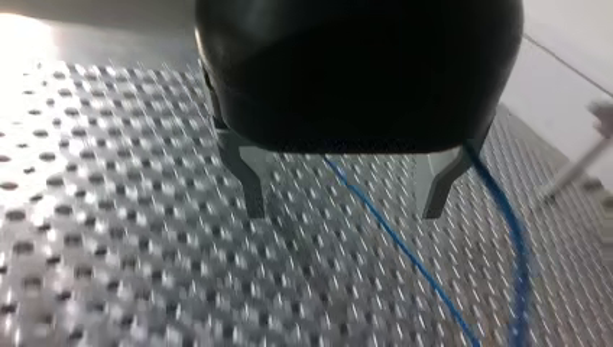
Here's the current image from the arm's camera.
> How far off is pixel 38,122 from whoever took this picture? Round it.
25 centimetres
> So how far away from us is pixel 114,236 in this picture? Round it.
22 centimetres
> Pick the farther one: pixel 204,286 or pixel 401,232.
pixel 401,232
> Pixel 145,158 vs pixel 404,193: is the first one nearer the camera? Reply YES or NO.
YES
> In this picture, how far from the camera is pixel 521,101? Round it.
105 centimetres
